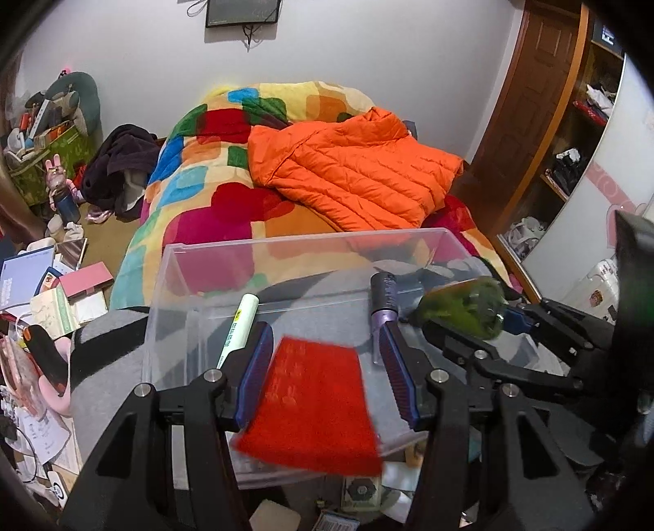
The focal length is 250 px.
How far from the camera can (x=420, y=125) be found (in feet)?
5.661

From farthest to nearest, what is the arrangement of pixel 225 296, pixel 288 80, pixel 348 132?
pixel 288 80, pixel 348 132, pixel 225 296

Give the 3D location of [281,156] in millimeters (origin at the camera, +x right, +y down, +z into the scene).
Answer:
(-97, -225, 486)

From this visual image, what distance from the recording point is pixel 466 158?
2087 mm

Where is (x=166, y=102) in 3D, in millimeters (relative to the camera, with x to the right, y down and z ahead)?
(-992, -993, 1068)

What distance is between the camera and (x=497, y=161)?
1713 mm

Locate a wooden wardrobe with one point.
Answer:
(544, 102)

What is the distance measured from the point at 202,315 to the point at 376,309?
0.511 ft

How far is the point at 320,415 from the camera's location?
9.3 cm

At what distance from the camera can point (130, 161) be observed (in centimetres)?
55.5

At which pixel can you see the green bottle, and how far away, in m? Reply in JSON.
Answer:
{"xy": [466, 306], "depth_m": 0.136}

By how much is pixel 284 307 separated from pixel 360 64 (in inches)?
67.19

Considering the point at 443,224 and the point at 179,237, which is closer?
the point at 179,237

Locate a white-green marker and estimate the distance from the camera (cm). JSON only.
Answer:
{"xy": [239, 327], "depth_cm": 18.9}

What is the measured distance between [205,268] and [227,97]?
2.313ft

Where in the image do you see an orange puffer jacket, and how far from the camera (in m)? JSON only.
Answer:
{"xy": [360, 176], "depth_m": 0.472}

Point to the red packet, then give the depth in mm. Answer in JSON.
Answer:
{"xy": [311, 404], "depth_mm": 97}

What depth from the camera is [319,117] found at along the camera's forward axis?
70.5 centimetres

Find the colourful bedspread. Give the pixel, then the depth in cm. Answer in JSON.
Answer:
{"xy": [213, 163], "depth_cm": 52.6}

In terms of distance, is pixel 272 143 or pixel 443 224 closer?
pixel 272 143

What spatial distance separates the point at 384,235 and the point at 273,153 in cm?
39.8

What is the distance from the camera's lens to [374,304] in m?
0.221

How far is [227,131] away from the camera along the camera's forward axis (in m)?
0.584
